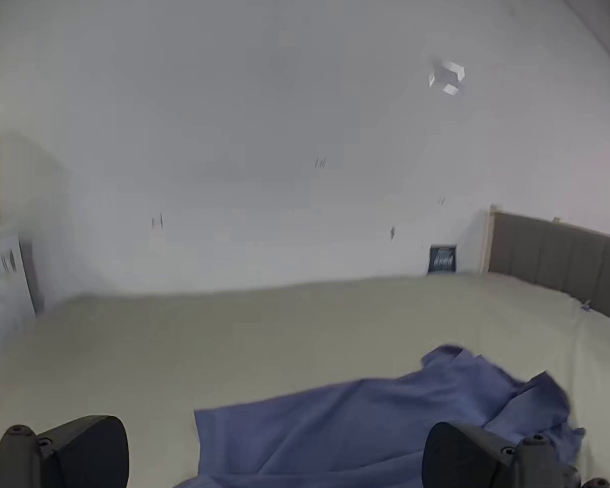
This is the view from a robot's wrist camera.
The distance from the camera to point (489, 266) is 133 cm.
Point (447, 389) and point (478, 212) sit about 125 cm from each other.
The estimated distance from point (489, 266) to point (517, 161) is 70 cm.
